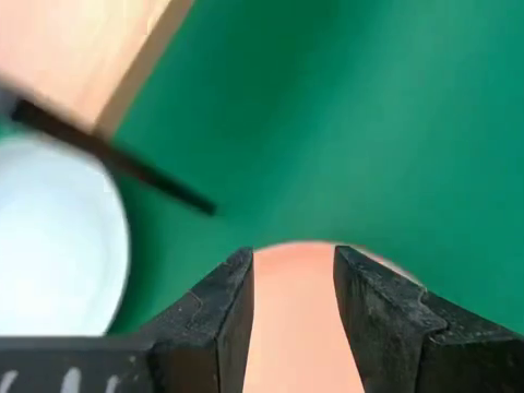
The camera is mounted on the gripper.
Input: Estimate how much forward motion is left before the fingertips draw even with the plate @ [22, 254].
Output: Approx. 17.9 centimeters.
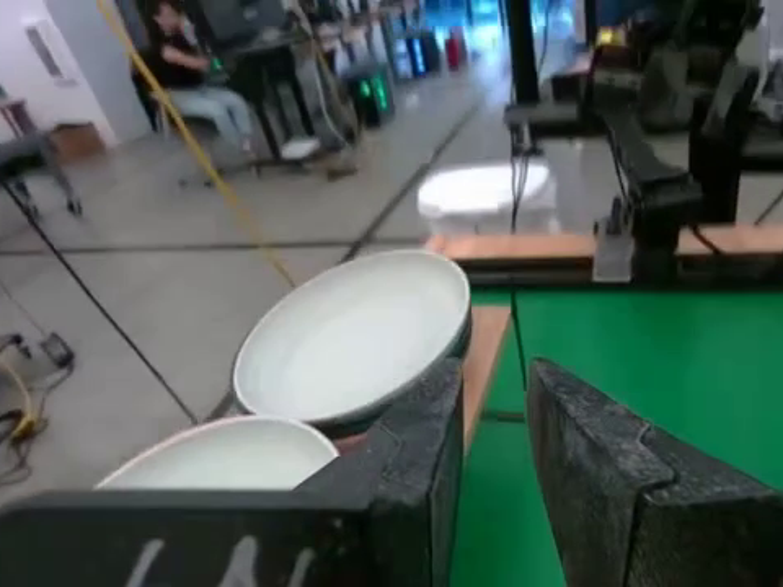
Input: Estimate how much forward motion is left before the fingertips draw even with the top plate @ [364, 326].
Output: Approx. 29.0 centimeters.
